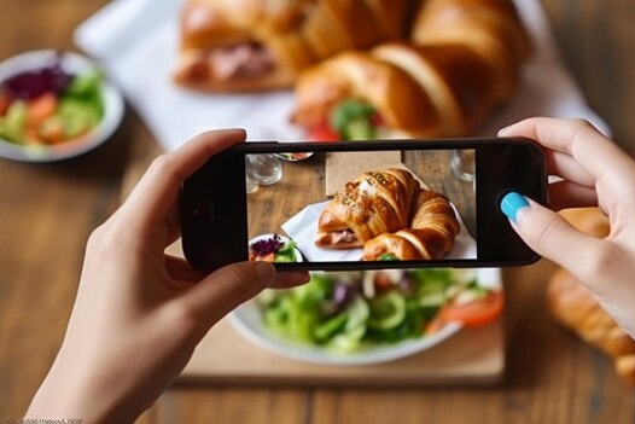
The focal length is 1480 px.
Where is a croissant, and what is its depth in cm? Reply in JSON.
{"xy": [594, 317], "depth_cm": 113.8}
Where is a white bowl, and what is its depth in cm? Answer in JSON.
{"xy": [325, 355], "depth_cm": 114.1}
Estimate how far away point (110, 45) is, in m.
1.345
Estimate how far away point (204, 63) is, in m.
1.318
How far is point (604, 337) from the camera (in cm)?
114.1
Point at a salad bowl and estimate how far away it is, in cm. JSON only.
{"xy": [357, 320], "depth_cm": 115.5}
